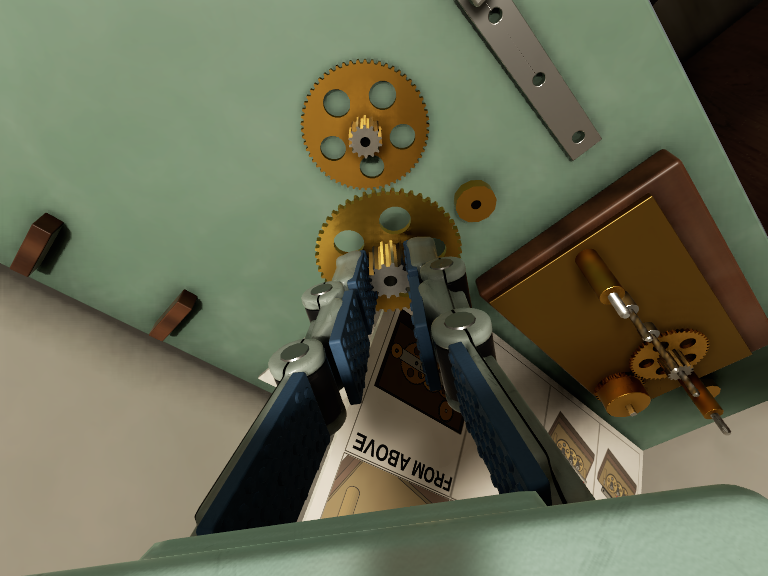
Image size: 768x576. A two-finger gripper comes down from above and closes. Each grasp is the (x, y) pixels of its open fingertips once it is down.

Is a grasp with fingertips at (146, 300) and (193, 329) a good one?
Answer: Yes

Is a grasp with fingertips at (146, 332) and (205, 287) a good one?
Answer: No

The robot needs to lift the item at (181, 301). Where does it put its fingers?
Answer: [[154, 300], [195, 321]]

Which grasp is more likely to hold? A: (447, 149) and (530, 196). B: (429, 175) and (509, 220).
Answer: B

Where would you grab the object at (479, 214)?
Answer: [[439, 210], [507, 180]]

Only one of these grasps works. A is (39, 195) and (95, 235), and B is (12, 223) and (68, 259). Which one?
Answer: B

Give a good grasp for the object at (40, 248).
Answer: [[13, 227], [67, 255]]

